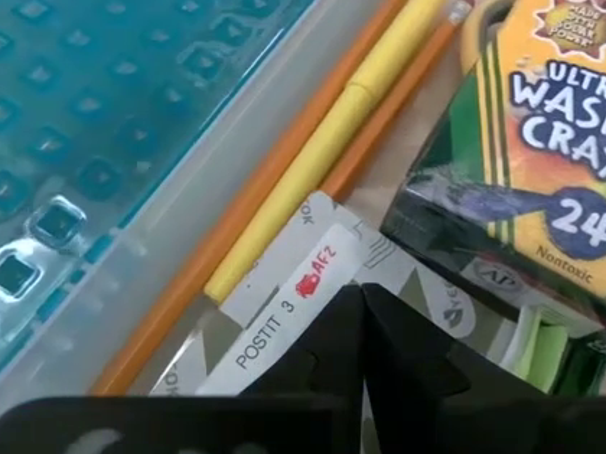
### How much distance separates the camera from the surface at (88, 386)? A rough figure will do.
I'd say 12 cm.

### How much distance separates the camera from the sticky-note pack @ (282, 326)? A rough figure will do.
I'd say 11 cm.

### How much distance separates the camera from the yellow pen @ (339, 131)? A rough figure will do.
I'd say 14 cm.

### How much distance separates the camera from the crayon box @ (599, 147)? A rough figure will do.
I'd say 10 cm.

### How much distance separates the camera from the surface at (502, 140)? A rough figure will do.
I'd say 10 cm.

